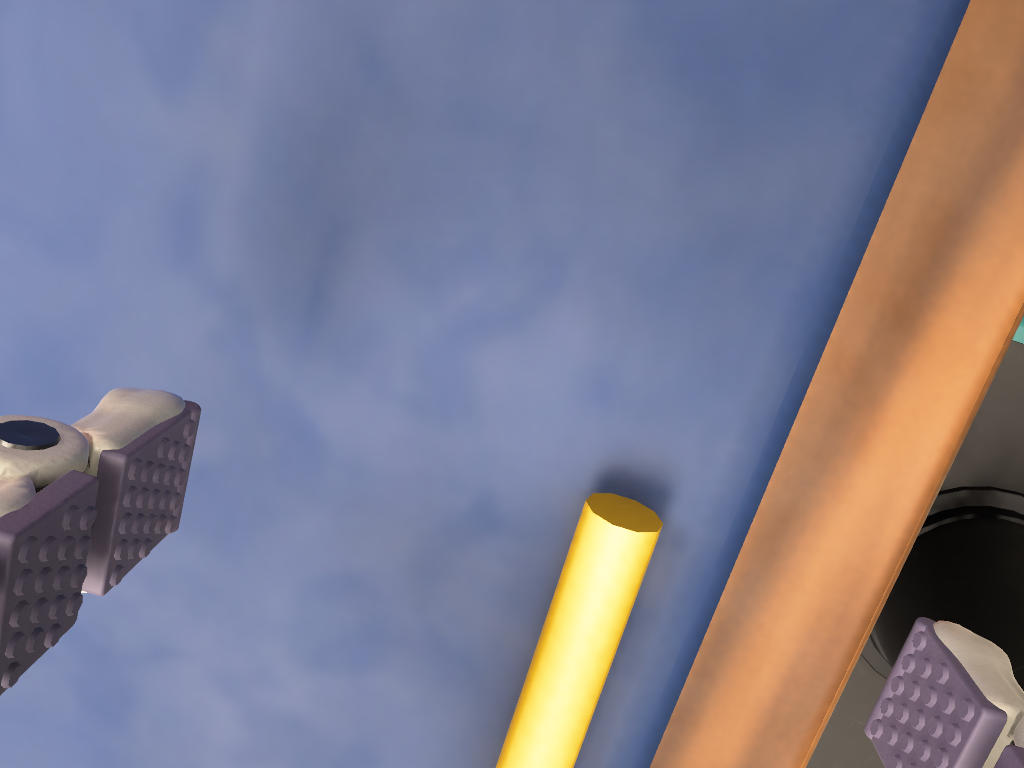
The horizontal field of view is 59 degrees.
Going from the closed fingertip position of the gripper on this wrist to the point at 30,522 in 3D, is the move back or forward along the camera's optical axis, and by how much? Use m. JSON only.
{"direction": "back", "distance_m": 0.046}

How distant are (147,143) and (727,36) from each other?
11.1cm

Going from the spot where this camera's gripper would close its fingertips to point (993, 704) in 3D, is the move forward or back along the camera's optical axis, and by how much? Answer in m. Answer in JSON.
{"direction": "back", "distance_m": 0.023}

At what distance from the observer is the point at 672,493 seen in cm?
18.7

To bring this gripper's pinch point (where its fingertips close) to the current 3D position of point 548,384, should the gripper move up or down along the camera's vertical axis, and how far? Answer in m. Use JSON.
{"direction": "up", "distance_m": 0.030}

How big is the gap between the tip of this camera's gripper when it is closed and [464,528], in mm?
49

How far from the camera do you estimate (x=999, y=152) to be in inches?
8.61

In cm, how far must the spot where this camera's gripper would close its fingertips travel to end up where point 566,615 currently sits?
4.0

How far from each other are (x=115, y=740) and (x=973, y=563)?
622mm

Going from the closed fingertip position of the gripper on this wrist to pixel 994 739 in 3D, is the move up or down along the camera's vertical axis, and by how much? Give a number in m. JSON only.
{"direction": "down", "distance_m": 0.018}

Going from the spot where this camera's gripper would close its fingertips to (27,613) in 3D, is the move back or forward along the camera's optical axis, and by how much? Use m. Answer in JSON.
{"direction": "back", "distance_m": 0.043}

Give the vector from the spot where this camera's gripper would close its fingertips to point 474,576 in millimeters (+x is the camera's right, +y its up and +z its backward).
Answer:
(-13, -12, -50)

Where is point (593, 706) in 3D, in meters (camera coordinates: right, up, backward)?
(0.017, -0.067, -0.189)

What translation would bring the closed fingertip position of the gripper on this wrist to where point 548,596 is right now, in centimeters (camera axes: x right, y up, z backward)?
(0.3, -1.6, -5.0)

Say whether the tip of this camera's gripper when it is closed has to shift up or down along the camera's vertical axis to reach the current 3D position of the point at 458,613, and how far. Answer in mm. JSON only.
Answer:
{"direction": "down", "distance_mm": 21}

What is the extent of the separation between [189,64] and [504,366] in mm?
83

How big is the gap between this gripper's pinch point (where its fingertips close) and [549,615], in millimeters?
45

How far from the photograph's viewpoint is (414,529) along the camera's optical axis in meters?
0.195

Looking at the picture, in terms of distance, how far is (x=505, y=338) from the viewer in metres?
0.181

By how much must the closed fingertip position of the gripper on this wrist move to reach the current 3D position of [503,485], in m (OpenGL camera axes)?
(-0.007, 0.009, -0.044)
